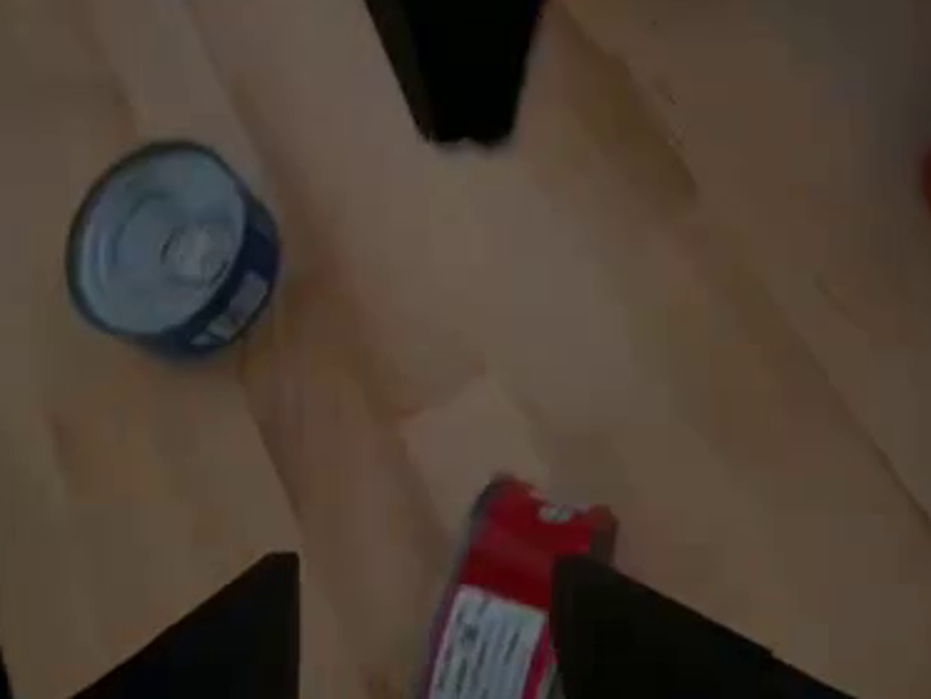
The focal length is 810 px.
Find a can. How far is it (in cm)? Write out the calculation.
Pixel: (175, 250)
Endpoints: (97, 182), (243, 328)
Size in pixels = √((243 − 97)² + (328 − 182)²) = 206 px
Real size ≈ 8.9 cm
Distance from the camera = focal length × real size / size in pixels = 810 × 8.9 / 206 = 35.0 cm
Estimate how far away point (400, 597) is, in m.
0.291
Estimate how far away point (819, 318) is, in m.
0.259
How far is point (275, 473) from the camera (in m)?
0.320
